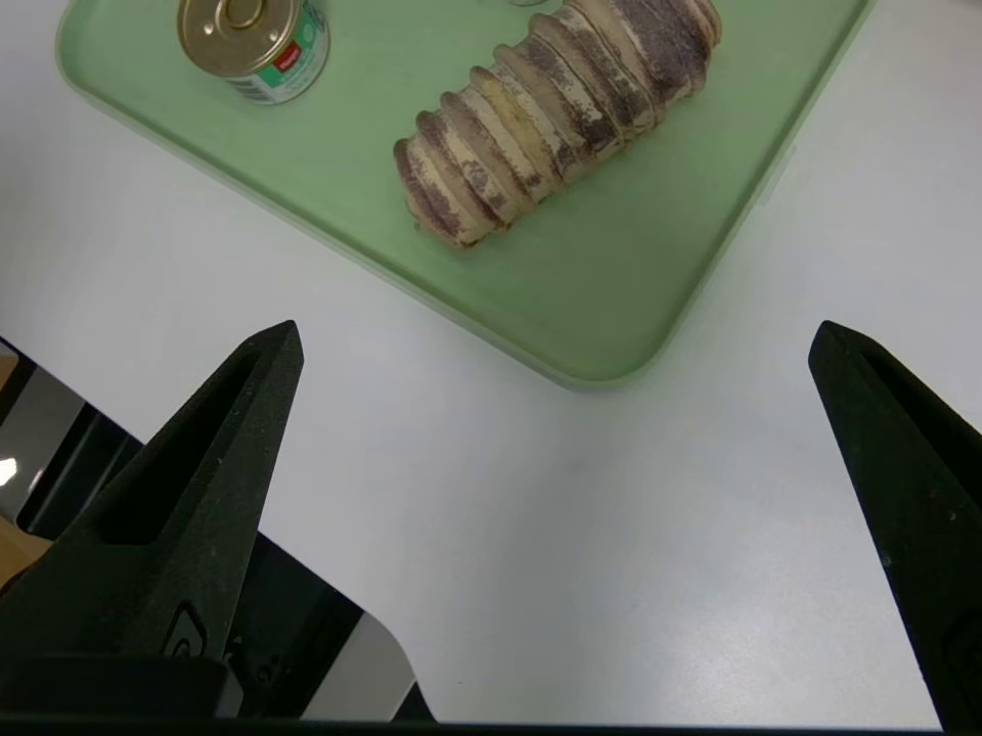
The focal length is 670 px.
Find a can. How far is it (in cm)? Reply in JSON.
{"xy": [252, 39], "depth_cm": 31.5}
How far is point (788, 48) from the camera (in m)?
0.29
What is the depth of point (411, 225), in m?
0.33
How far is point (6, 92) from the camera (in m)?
0.39
